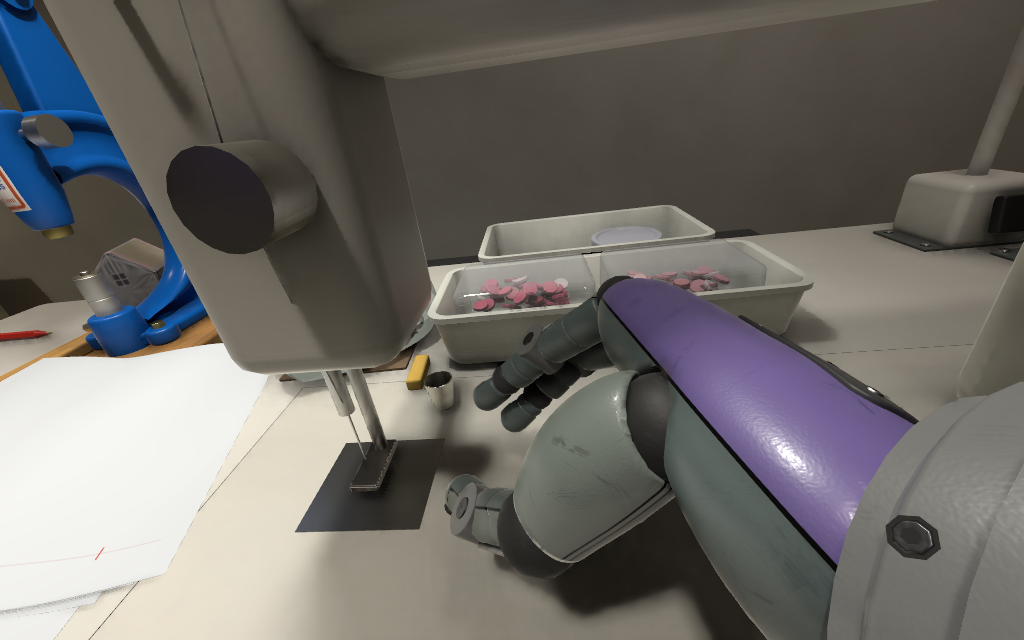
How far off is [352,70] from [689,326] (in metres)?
0.12

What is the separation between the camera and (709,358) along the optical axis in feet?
0.24

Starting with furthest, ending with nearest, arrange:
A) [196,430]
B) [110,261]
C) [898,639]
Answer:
1. [110,261]
2. [196,430]
3. [898,639]

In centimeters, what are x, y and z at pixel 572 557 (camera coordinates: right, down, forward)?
(1.4, 5.5, 9.1)

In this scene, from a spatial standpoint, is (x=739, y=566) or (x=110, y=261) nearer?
(x=739, y=566)

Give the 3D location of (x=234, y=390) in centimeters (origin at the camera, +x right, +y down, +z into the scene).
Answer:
(-20.5, 5.2, 29.3)

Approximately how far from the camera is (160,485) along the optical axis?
218 millimetres

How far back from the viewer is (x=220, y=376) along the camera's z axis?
0.989 ft

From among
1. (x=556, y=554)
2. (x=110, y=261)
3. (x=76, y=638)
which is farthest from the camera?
(x=110, y=261)

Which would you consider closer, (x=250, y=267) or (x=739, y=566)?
(x=739, y=566)

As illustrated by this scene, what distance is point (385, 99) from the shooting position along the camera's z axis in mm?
139

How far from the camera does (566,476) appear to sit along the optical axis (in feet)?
0.27

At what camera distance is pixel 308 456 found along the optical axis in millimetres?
229

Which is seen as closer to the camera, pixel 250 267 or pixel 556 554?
pixel 556 554

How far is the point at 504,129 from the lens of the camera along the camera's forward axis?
98.5cm

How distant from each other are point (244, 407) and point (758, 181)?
1170 millimetres

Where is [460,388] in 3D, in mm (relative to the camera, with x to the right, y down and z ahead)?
(-35, 47, 269)

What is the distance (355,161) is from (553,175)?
0.98 meters

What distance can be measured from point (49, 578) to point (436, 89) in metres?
1.03

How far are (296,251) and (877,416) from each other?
13.4cm

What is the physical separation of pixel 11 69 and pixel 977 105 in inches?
62.48

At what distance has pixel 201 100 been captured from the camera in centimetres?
9.8

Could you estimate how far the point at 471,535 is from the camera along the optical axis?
124 millimetres
